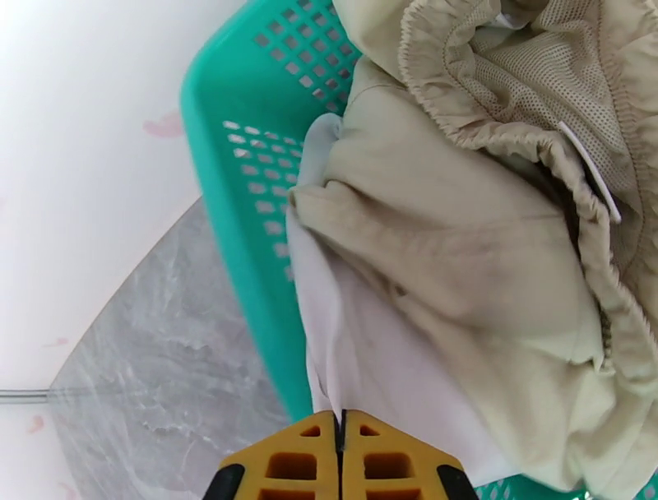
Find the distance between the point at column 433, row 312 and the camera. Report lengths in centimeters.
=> 11.3 centimeters from the camera.
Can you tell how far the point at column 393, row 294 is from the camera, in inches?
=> 4.6 inches from the camera.
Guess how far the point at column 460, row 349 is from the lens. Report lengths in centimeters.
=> Depth: 10.9 centimeters.
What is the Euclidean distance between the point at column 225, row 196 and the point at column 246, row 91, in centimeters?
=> Best guess: 7.1 centimeters.
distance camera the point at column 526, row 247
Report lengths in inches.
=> The camera is 3.9 inches from the point at column 526, row 247.
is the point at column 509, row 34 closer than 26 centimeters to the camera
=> Yes
